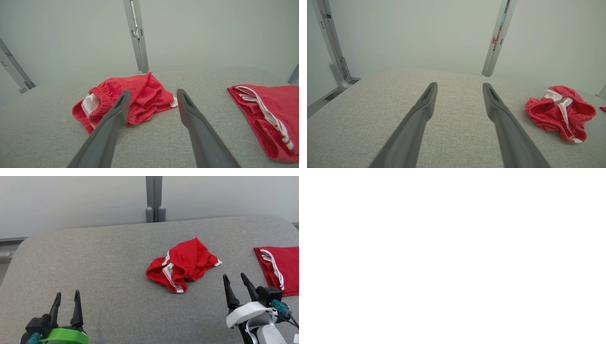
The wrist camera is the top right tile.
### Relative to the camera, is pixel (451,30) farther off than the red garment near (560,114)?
Yes.

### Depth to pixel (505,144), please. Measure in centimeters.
6.2 centimeters.

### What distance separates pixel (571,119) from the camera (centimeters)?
23.4 centimeters.

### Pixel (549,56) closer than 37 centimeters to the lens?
No.

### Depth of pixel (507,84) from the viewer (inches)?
18.0 inches.

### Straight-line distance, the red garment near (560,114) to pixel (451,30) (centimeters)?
62.2 centimeters.

